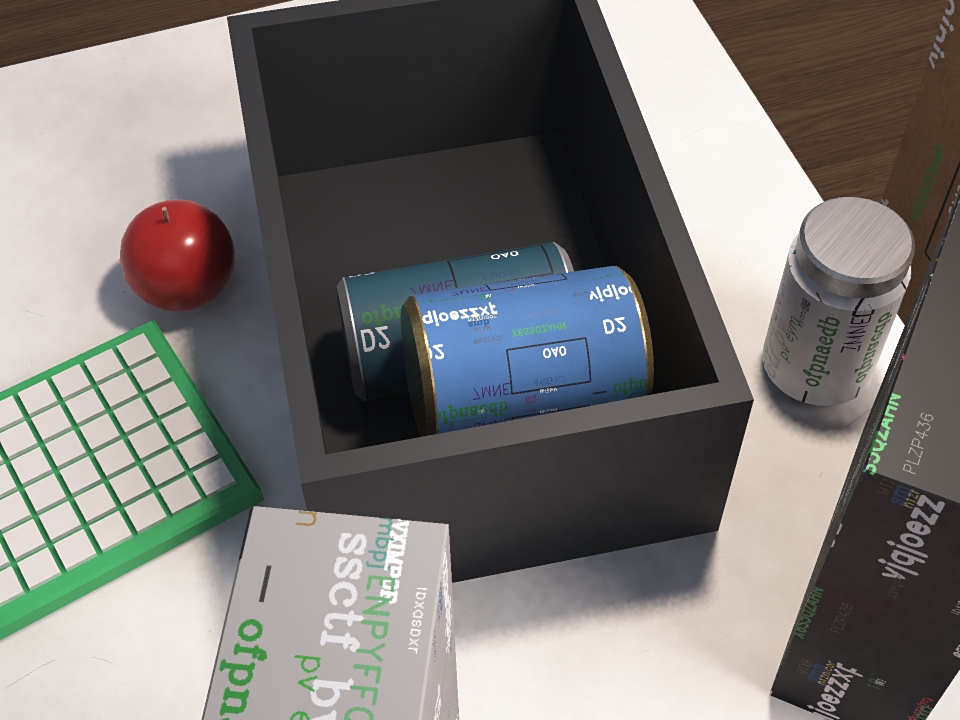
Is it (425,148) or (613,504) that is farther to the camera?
(425,148)

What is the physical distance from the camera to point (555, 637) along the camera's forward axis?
0.677 meters

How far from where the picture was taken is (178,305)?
2.521 ft

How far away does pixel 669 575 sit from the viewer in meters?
0.696

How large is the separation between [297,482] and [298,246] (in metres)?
0.158

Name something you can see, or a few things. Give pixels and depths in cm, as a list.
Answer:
- can (525, 348): 64.2 cm

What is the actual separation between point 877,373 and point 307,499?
1.113 ft

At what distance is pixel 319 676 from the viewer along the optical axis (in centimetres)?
38.0

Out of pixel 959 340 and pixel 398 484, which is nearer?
pixel 959 340

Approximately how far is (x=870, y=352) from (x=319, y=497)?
29.7 centimetres

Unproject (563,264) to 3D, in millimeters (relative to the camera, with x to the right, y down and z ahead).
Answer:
(43, -49, 723)

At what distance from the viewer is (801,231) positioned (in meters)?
0.684

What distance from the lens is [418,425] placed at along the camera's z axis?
26.85 inches

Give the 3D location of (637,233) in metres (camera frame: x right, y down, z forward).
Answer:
(0.081, -0.065, 0.718)

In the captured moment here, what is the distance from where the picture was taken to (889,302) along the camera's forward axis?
68.1 centimetres

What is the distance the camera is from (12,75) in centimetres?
90.8

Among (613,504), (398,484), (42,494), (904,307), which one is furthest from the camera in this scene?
(904,307)

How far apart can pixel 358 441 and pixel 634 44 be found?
0.350 meters
